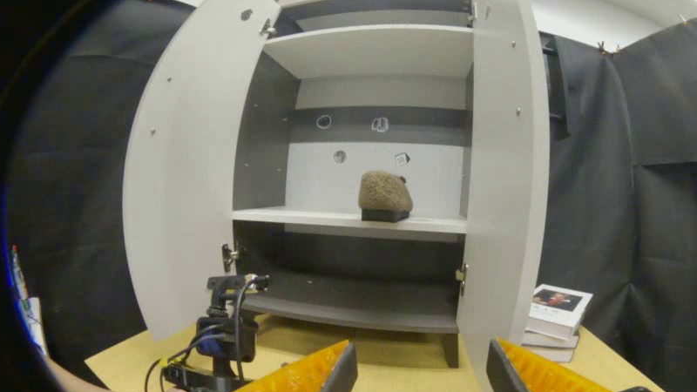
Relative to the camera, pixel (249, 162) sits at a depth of 24.0 in.
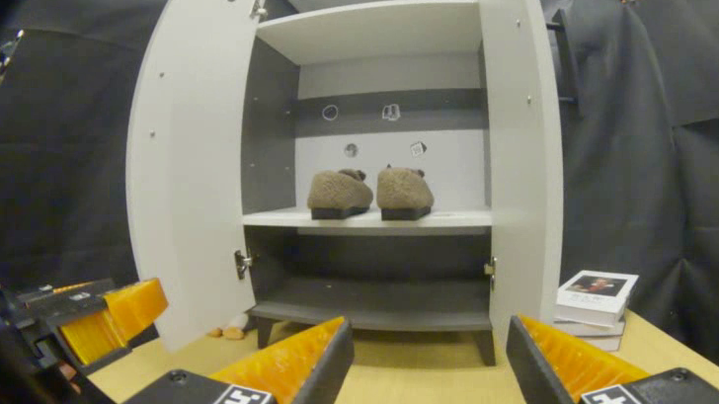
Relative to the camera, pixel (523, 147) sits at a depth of 10.6 in.
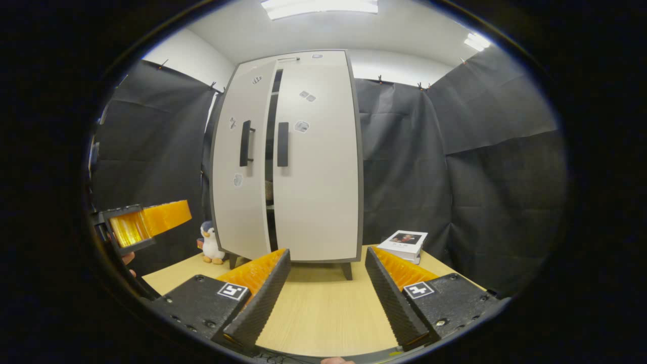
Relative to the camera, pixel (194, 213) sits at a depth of 25.9 in.
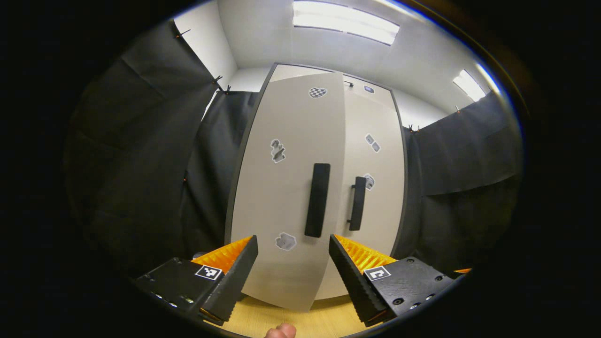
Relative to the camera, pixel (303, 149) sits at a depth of 12.5 in.
